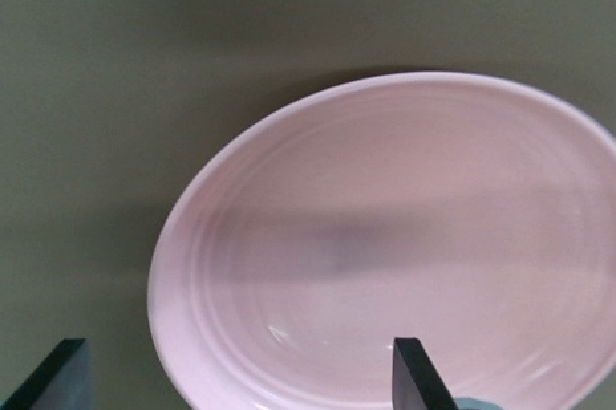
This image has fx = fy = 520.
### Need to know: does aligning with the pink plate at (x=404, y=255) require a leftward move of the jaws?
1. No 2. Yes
1

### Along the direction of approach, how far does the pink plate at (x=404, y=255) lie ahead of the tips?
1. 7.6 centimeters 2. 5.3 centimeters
2

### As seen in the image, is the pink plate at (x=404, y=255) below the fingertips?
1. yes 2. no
2

